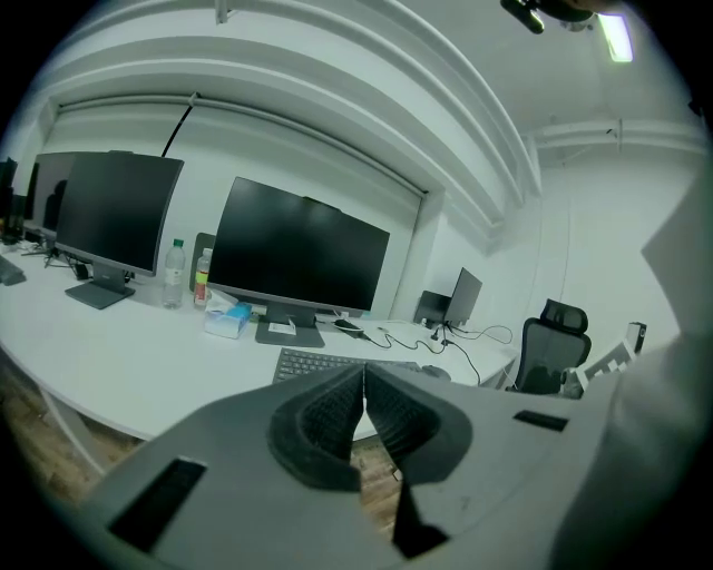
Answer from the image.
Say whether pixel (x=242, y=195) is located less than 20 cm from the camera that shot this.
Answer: No
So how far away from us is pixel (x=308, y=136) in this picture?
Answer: About 78.5 cm
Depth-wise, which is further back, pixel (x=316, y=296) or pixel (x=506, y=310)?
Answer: Pixel (x=506, y=310)
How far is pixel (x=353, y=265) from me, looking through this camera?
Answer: About 56.2 cm
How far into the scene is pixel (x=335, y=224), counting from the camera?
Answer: About 51.2 cm
